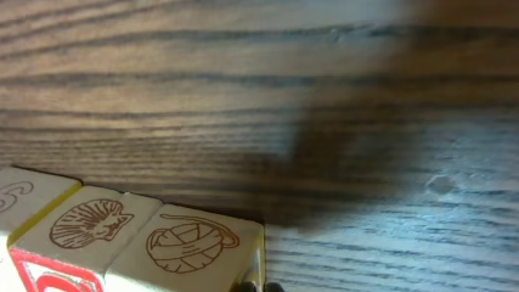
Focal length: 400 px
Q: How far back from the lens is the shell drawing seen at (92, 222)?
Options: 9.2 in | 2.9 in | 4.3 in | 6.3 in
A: 4.3 in
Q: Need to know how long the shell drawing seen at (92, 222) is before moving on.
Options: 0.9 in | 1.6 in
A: 0.9 in
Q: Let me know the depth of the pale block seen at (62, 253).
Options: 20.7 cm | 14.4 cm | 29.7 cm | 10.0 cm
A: 10.0 cm
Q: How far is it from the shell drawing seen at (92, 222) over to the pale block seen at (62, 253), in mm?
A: 12 mm
